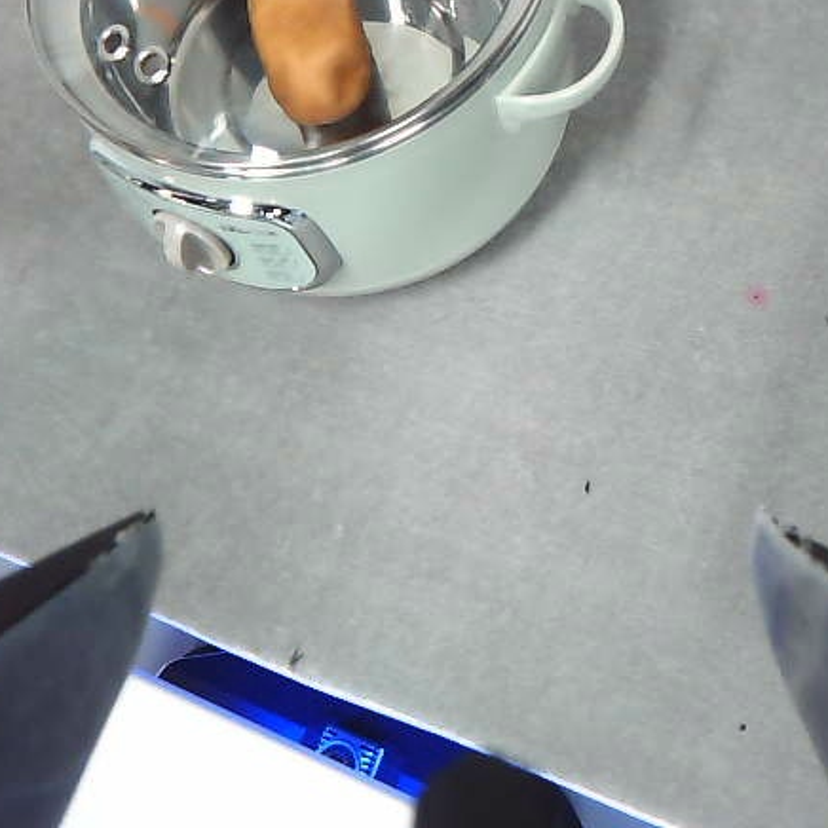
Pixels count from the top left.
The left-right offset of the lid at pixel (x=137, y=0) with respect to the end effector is 163 mm to the left.
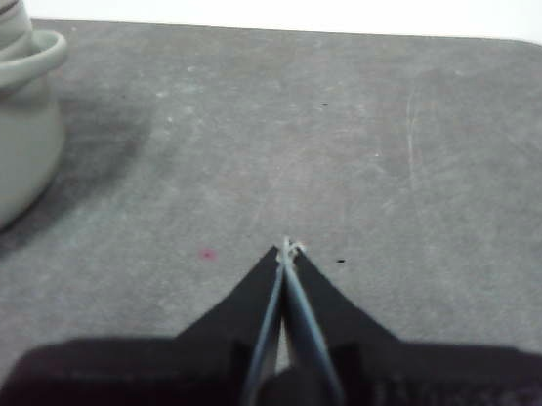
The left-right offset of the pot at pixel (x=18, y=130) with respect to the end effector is 167 mm to the left.
